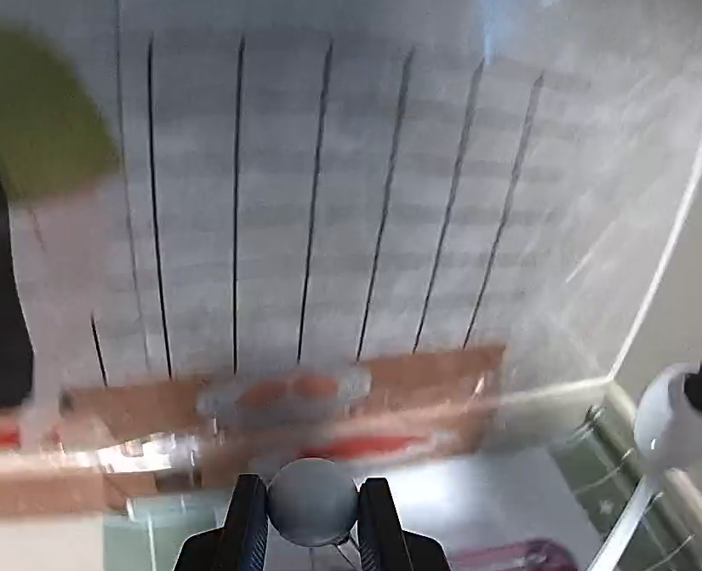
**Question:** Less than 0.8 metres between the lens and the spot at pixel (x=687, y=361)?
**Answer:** Yep.

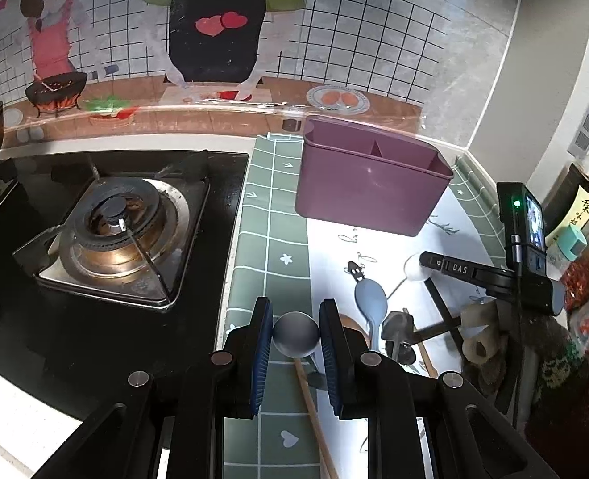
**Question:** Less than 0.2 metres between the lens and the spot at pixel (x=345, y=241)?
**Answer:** Nope.

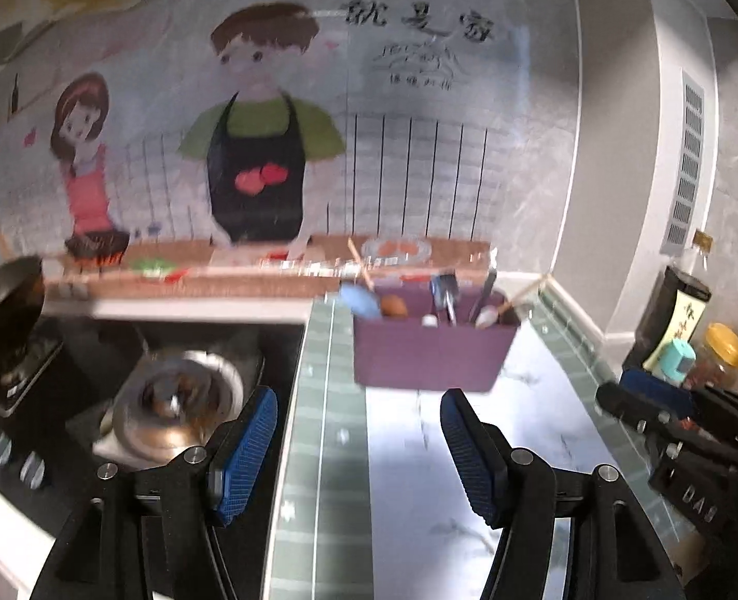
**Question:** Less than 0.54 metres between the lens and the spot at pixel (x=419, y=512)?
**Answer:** Yep.

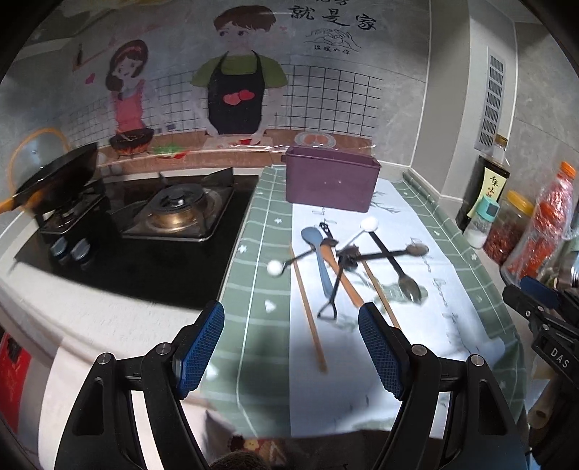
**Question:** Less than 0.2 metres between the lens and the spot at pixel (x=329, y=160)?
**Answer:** Nope.

